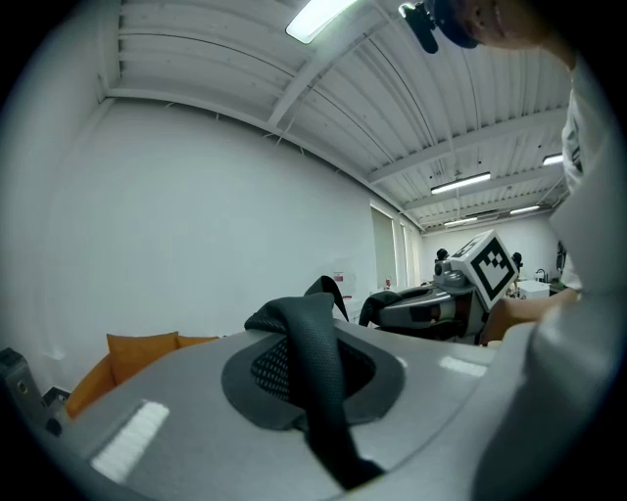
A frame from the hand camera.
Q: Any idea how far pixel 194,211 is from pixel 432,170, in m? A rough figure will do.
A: 3.7m.
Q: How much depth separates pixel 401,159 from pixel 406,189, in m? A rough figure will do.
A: 0.9m.
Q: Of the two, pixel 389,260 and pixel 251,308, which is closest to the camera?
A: Pixel 251,308.
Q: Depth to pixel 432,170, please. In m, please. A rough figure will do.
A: 2.2m.
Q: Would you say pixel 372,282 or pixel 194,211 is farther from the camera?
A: Pixel 372,282.
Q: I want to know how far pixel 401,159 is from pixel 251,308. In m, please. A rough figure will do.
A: 3.0m.
